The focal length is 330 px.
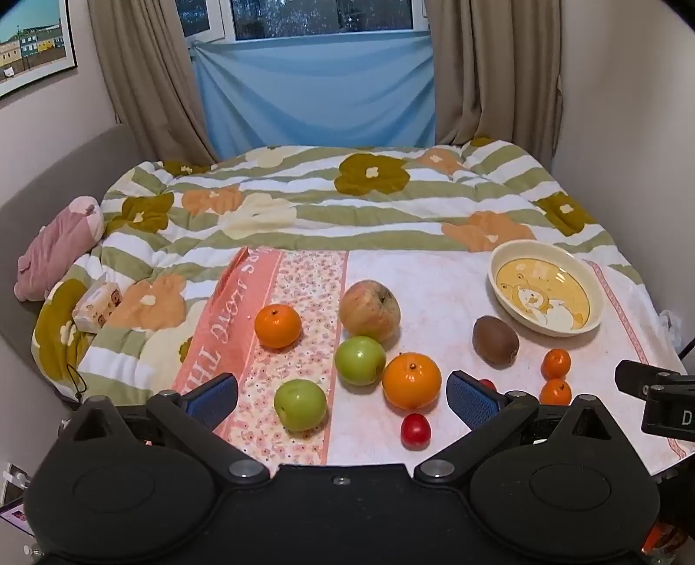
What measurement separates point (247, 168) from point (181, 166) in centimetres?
38.7

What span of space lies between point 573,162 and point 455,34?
77.4cm

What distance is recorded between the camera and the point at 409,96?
1328 millimetres

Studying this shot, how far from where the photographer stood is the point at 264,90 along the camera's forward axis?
4.282 feet

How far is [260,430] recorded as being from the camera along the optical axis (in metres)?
0.327

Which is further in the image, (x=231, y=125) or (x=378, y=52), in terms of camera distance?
(x=231, y=125)

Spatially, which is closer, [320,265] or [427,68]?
[320,265]

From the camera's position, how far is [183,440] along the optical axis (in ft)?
0.224

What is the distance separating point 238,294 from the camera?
1.512 feet

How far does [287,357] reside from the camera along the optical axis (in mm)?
391

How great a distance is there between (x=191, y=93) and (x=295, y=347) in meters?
1.458

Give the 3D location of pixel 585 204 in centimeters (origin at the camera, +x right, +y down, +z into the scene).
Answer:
(107.6, -43.5, 108.9)

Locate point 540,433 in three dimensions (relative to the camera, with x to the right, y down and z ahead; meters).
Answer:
(0.064, 0.043, 0.085)

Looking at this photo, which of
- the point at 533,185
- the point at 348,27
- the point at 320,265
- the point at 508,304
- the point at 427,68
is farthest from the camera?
the point at 427,68

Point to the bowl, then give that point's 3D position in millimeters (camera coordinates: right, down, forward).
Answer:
[546,296], at (307, -10, 419)

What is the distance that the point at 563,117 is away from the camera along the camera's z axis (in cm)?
107.6

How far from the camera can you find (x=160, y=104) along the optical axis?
45.87 inches

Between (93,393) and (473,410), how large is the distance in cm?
78.7
